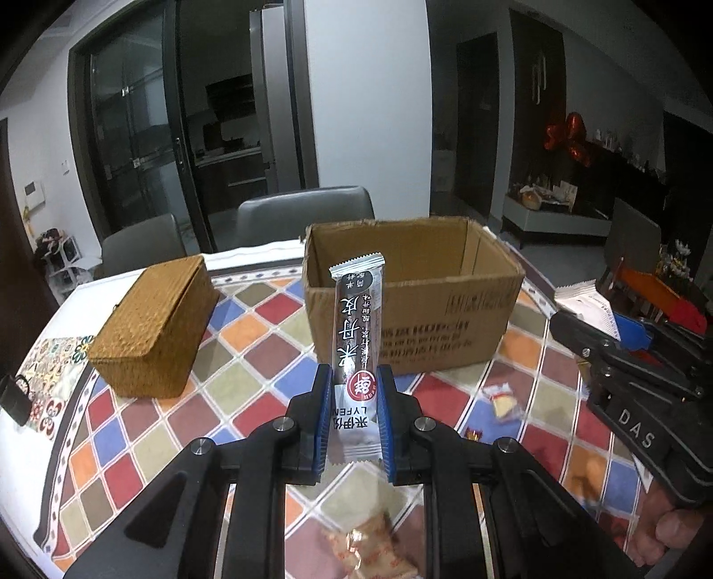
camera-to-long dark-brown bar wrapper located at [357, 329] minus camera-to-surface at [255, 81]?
approximately -96.2 centimeters

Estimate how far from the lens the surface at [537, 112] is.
approximately 157.2 centimeters

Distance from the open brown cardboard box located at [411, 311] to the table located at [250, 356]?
approximately 25.1 centimeters

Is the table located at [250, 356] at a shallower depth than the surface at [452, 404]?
nope

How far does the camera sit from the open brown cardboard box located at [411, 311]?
approximately 26.6 centimeters

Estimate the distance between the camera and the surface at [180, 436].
approximately 27.2 centimeters

